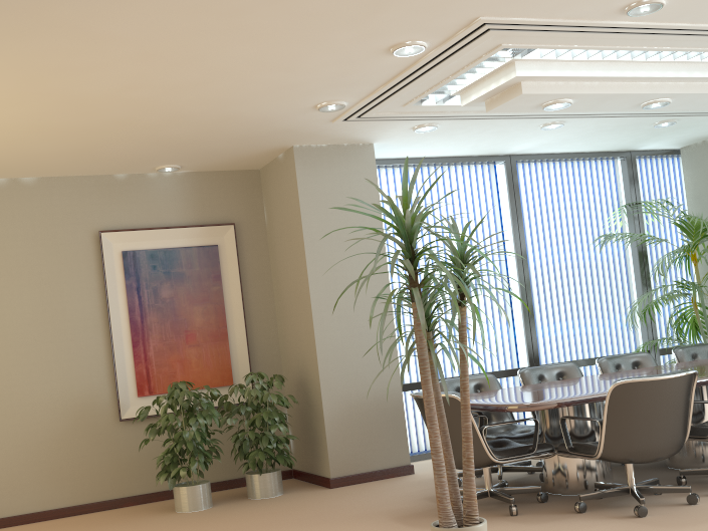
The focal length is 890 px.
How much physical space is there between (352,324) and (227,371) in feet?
4.38

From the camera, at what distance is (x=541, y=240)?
32.2ft

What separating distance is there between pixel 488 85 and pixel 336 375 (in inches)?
111

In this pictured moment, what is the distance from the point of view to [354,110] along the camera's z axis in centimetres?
693

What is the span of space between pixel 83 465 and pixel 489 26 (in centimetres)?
506

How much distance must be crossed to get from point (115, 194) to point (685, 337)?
241 inches

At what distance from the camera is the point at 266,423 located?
7.58 meters

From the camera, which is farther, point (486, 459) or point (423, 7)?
point (486, 459)

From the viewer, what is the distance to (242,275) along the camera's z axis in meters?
8.53

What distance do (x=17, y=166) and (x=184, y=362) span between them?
228 cm

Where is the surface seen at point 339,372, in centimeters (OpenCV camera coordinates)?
(-13, 95, 782)

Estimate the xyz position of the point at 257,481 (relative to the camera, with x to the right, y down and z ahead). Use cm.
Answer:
(-83, 186, 750)

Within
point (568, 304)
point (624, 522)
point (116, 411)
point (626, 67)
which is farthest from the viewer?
point (568, 304)

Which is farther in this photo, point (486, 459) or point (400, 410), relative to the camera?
point (400, 410)

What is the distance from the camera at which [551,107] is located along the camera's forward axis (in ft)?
22.3

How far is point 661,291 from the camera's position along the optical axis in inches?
412

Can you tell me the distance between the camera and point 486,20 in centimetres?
530

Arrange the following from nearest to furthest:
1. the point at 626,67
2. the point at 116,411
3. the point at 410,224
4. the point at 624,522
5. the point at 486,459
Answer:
the point at 410,224, the point at 624,522, the point at 486,459, the point at 626,67, the point at 116,411

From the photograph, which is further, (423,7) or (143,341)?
(143,341)

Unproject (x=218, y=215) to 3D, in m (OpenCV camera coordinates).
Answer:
(-1.31, -0.48, 8.50)

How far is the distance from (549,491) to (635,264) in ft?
14.8

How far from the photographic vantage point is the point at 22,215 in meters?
7.75

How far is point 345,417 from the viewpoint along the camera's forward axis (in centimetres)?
779
